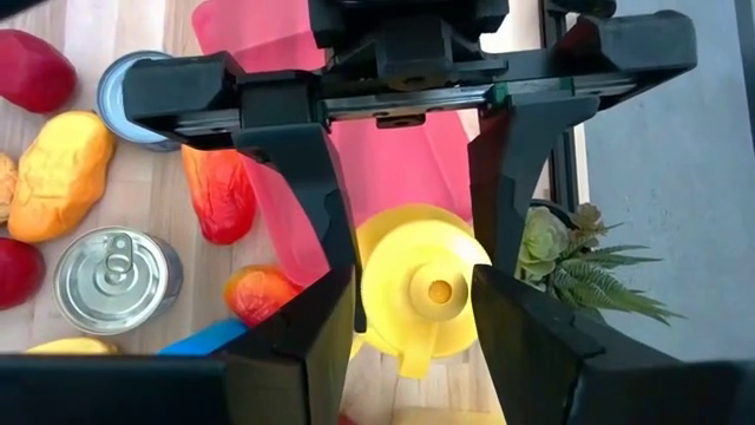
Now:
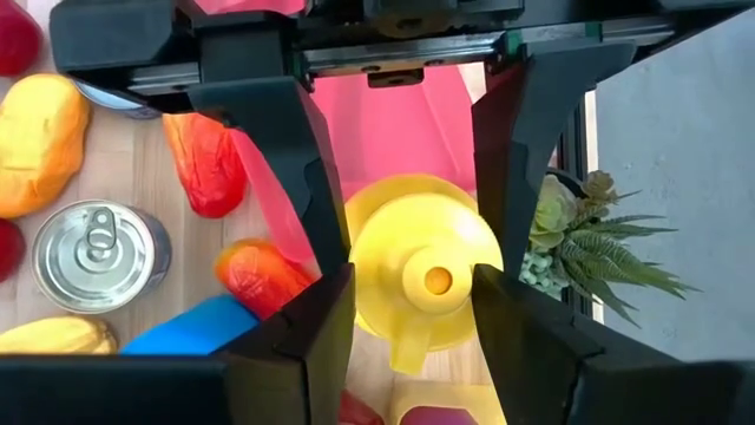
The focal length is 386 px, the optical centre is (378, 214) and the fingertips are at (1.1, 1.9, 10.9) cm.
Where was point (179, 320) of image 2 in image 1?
[187, 341]
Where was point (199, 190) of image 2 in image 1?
[212, 218]
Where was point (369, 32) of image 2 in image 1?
[380, 86]
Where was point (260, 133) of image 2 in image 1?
[288, 168]
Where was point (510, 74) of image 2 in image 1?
[498, 120]
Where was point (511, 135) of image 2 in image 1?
[500, 170]
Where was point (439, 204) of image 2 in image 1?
[439, 229]
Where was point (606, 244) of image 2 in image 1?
[595, 273]
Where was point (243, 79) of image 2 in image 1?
[280, 125]
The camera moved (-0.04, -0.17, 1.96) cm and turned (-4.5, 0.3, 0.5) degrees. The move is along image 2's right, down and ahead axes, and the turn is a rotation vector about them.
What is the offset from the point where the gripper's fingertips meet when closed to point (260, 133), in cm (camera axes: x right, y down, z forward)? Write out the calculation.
Match in image 1: (288, 168)
Lens distortion: small, but the parallax is too slight for a reliable depth
Depth ≈ 10.5 cm
Right of the camera = (x - centre x) · depth / focal length = (260 - 378) · 10.5 / 386 = -3.2 cm
Down from the camera = (y - centre y) · depth / focal length = (133 - 214) · 10.5 / 386 = -2.2 cm
From the fingertips = (right, down, depth) - fingertips = (-3.2, -2.2, 10.5) - (1.1, 1.9, 10.9) = (-4.3, -4.1, -0.4) cm
Would closing now pinch that exact spot? no
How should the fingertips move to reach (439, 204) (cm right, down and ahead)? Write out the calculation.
Match in image 1: (439, 229)
Lens distortion: small
Without the rotation = (439, 229) rotated by (4.5, -0.3, -0.5) degrees = (437, 198)
Disparity in y = 198 - 204 = -6 px, too small to triangulate
Depth ≈ 11.2 cm
Right of the camera = (x - centre x) · depth / focal length = (439 - 378) · 11.2 / 386 = 1.8 cm
Down from the camera = (y - centre y) · depth / focal length = (204 - 214) · 11.2 / 386 = -0.3 cm
From the fingertips = (right, down, depth) - fingertips = (1.8, -0.3, 11.2) - (1.1, 1.9, 10.9) = (0.7, -2.2, 0.3) cm
Would closing now pinch that exact spot? no
